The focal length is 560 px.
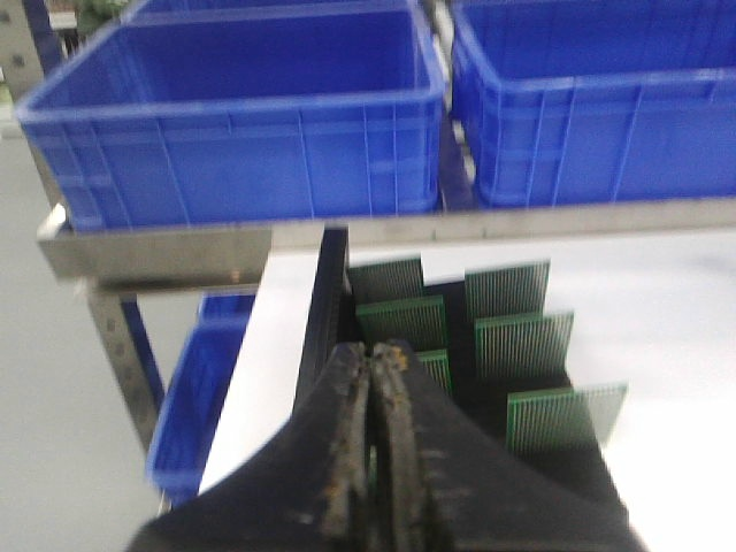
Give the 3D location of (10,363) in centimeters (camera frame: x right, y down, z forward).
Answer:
(-102.9, 32.6, 163.5)

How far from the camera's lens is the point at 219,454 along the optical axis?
15.85 inches

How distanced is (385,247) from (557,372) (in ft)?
0.903

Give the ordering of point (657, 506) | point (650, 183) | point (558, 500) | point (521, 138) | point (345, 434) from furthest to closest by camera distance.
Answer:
point (650, 183) → point (521, 138) → point (657, 506) → point (345, 434) → point (558, 500)

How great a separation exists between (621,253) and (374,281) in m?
0.305

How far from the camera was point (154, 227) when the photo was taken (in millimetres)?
636

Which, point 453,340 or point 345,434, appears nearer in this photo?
point 345,434

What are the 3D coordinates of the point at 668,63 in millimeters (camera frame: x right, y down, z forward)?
(440, -274, 835)

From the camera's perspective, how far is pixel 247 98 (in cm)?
85.6

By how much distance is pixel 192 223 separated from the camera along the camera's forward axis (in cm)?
63.5

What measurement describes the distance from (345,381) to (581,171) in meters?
0.559

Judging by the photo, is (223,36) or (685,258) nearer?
(685,258)

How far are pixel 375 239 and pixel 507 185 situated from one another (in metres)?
0.156

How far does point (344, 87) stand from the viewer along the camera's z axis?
84.3cm

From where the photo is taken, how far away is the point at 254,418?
1.411 feet

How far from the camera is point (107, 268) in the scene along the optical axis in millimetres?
655

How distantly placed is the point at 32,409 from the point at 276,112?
132.4 centimetres

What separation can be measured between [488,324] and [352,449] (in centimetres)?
28.3

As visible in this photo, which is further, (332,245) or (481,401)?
(332,245)

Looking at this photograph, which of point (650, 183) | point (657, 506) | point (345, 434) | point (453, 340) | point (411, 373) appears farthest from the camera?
point (650, 183)

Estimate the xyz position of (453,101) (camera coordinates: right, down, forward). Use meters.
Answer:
(0.126, -0.221, 0.841)

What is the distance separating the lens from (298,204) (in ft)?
2.039

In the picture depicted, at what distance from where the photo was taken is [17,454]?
134.3cm
